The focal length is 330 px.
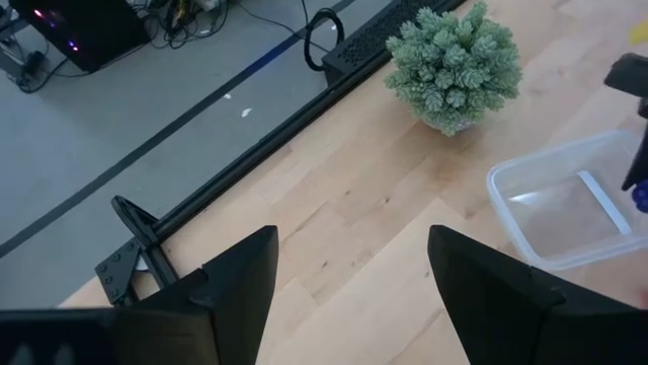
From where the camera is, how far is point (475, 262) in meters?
0.078

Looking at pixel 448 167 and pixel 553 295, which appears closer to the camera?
pixel 553 295

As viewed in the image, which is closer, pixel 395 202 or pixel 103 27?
pixel 395 202

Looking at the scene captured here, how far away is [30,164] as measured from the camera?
1765mm

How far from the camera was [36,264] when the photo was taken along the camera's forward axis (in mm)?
1465

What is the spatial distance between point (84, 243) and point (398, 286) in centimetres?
161.8

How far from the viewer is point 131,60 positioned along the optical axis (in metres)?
2.041

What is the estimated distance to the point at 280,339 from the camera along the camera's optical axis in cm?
36.4

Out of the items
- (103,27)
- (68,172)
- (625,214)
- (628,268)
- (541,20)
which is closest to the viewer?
(628,268)

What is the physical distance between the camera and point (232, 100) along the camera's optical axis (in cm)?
172.2

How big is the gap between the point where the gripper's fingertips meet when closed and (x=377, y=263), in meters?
0.289

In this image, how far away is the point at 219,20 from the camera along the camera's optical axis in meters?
2.035

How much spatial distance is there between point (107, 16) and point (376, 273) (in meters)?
2.325

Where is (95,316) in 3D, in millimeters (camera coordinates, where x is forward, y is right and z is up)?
(34, -24, -14)

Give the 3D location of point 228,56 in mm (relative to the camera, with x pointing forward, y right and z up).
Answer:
(1893, -570, 749)

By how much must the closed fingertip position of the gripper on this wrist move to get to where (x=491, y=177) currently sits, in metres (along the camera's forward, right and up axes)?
(0.243, 0.168, 0.027)

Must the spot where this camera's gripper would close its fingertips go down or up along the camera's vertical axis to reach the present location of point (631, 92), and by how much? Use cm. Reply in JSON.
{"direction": "up", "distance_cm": 9.0}

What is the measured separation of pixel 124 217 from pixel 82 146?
1737 millimetres

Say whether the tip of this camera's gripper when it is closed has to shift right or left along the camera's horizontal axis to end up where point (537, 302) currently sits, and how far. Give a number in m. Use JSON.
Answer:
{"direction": "right", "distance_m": 0.029}

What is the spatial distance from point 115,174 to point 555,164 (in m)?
1.822

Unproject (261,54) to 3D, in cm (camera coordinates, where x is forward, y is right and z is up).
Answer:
(185.1, -36.7, 74.3)

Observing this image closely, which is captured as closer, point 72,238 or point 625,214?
point 625,214

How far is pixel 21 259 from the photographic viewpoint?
58.66 inches

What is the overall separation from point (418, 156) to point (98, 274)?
1.442 feet

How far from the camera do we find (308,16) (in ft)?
6.368

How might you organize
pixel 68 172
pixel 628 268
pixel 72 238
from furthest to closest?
1. pixel 68 172
2. pixel 72 238
3. pixel 628 268

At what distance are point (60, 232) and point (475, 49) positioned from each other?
6.152 feet
